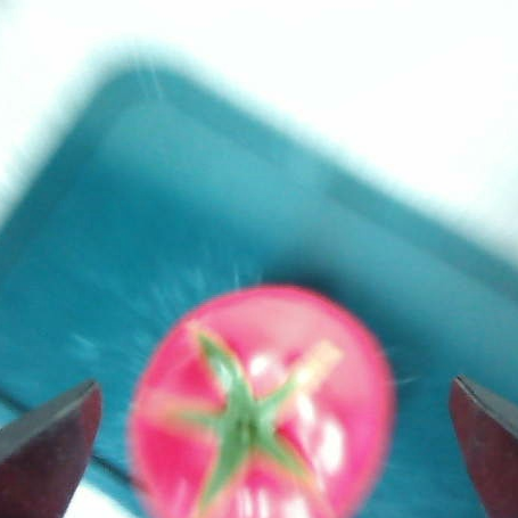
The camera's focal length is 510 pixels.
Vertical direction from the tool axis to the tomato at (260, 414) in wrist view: down
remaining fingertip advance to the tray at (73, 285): 8.6 centimeters
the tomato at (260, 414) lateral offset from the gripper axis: left by 0.5 centimeters
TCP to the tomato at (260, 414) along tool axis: 1.1 centimeters
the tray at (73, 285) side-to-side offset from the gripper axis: left by 8.2 centimeters
